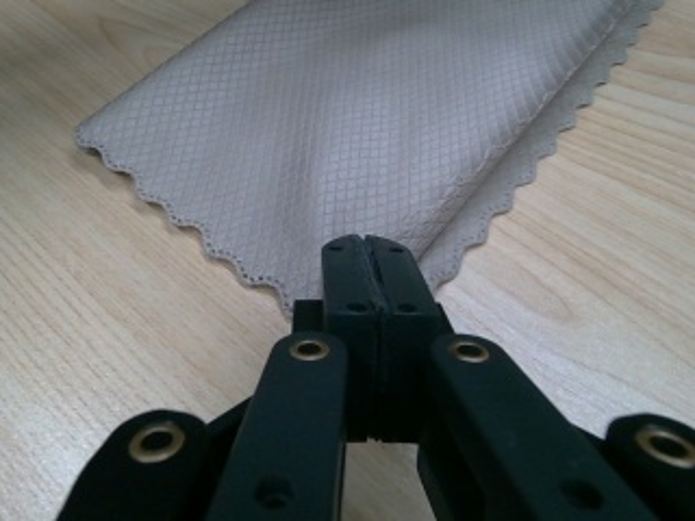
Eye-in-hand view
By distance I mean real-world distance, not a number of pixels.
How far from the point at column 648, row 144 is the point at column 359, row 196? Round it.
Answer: 9 cm
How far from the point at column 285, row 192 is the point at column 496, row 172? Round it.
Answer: 6 cm
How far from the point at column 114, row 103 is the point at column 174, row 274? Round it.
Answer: 7 cm
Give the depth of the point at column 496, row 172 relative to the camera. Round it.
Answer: 13 cm
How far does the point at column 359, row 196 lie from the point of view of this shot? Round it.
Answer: 12 cm
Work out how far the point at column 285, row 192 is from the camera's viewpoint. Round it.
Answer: 12 cm
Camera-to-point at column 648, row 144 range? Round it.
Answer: 15 cm
